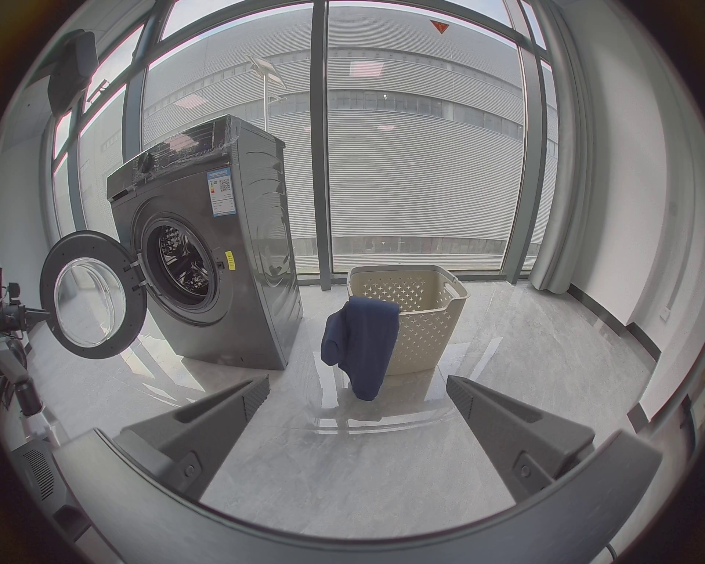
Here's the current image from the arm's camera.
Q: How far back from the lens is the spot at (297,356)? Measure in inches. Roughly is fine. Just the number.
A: 30
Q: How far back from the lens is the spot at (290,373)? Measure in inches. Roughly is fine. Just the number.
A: 27
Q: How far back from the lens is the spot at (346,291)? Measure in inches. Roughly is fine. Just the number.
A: 49
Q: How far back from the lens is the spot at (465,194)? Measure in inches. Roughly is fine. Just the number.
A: 44
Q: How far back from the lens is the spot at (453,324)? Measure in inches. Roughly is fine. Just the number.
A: 22
